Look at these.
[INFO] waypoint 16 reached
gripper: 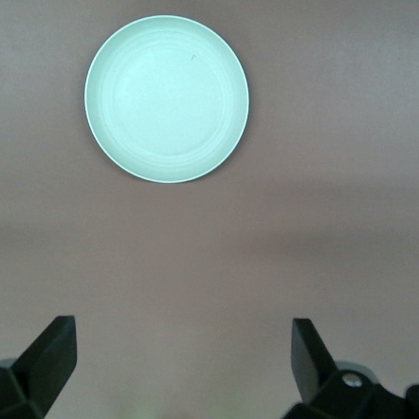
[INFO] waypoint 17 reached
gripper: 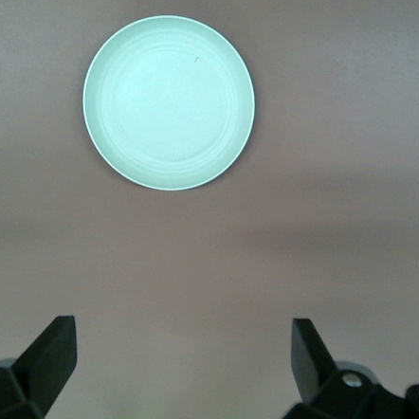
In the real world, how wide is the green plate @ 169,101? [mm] 229
